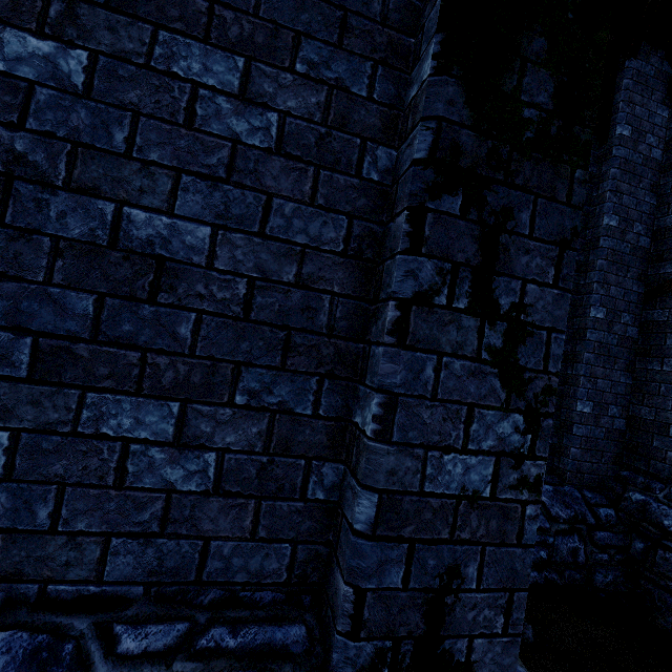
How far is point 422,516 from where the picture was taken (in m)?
1.33

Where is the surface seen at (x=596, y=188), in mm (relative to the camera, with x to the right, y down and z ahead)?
(4317, -2441, 5559)

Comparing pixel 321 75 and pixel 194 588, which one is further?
pixel 321 75

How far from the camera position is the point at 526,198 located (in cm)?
143

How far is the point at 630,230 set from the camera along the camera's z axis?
17.7 ft

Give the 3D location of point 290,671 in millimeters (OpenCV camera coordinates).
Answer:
(-170, 1245, 1247)

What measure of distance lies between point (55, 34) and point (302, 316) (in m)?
1.44

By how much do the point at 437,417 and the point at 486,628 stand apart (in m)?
0.91

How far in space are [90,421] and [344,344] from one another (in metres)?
1.08

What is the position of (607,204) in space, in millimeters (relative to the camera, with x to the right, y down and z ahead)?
(4317, -2096, 5344)

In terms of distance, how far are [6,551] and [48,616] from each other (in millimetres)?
288

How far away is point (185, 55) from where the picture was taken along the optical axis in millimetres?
1402

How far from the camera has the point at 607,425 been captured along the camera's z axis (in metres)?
5.30

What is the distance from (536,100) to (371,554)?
199cm

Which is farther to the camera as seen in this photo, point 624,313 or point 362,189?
point 624,313

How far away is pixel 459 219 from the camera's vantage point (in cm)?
136

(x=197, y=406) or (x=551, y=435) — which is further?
(x=551, y=435)

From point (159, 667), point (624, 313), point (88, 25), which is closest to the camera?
point (159, 667)

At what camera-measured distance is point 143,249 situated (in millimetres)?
1366

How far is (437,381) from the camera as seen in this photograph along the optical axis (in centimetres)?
134

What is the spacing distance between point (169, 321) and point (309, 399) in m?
0.68

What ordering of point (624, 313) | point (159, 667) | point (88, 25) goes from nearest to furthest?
1. point (159, 667)
2. point (88, 25)
3. point (624, 313)

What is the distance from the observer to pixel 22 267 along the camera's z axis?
4.18ft
